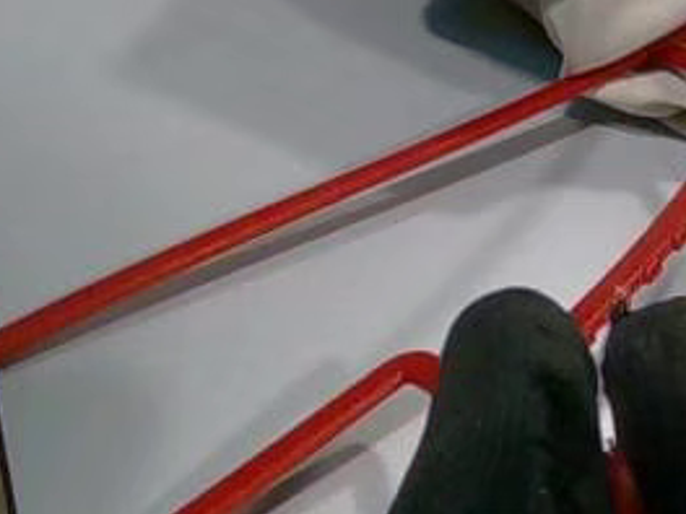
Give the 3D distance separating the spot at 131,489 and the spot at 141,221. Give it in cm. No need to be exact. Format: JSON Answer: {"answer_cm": 6}
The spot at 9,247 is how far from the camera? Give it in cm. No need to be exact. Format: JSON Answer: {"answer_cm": 23}
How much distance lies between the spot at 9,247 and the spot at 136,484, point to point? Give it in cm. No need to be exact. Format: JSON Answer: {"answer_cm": 6}
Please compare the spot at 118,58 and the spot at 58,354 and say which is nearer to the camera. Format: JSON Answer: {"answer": "spot at 58,354"}
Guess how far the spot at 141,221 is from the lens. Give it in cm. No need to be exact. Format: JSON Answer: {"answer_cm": 24}
